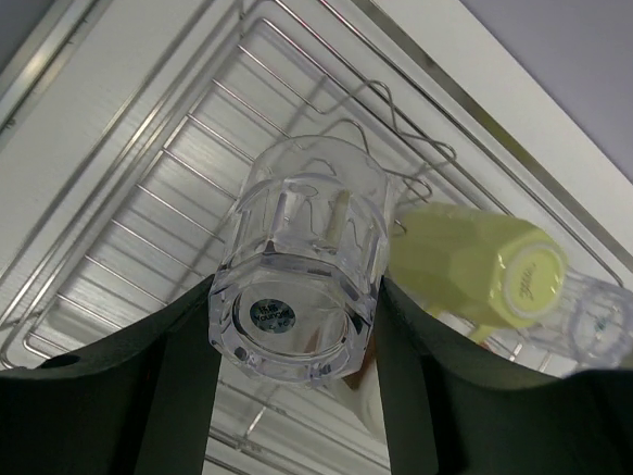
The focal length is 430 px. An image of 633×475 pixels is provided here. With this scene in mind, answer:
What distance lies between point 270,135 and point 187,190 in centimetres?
7.8

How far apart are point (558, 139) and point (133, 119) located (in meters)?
0.393

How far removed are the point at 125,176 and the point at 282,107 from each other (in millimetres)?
130

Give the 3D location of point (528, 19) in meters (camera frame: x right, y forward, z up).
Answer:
(0.176, 0.347, 0.181)

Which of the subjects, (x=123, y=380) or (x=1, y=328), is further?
(x=1, y=328)

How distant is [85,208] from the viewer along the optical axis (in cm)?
30.1

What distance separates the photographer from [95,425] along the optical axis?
2.43 inches

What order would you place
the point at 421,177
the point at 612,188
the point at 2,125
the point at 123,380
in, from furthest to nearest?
the point at 612,188 → the point at 421,177 → the point at 2,125 → the point at 123,380

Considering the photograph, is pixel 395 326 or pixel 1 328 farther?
pixel 1 328

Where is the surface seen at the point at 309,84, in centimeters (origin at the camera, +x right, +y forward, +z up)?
(-0.5, 34.1, 12.3)

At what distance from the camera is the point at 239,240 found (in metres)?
0.125

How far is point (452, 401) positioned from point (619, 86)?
407 mm

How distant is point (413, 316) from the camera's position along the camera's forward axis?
104 millimetres

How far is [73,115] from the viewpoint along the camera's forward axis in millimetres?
293

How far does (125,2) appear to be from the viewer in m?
0.295

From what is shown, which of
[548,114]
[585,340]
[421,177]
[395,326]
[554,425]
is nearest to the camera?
[554,425]

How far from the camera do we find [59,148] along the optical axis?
29.2 cm

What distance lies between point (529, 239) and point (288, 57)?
22.3 centimetres

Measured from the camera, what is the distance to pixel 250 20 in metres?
0.321

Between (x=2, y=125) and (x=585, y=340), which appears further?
(x=585, y=340)

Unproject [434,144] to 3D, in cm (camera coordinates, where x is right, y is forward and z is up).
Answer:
(10.6, 38.0, 8.4)

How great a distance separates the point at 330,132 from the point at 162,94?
0.436 feet

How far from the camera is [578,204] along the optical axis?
0.307 m
